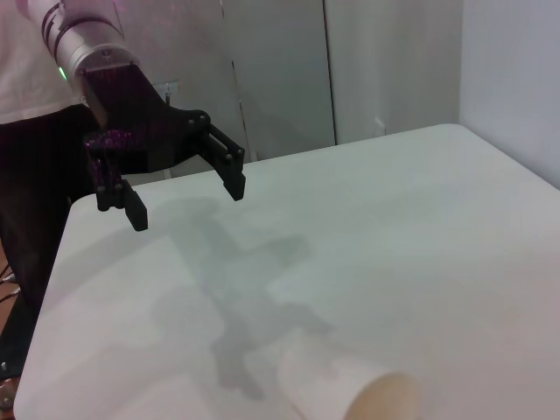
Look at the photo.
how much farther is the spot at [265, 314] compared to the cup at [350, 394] 9 cm
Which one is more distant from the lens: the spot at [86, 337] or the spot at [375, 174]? the spot at [375, 174]
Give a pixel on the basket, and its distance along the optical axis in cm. I can't find the basket in this picture.
